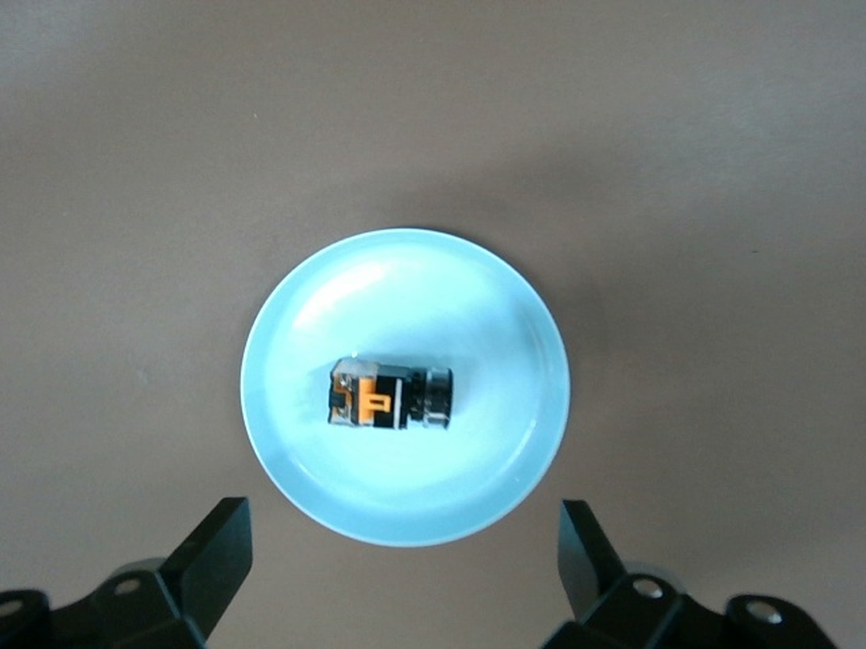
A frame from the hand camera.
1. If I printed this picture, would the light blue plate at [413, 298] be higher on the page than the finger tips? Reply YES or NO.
YES
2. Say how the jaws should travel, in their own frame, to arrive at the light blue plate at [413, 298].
0.3 centimeters to the left, 6.8 centimeters up and 13.8 centimeters forward
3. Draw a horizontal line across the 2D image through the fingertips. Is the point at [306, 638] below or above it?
below
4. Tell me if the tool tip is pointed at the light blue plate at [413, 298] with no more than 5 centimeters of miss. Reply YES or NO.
NO
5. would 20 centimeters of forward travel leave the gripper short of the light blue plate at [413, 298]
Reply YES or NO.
NO
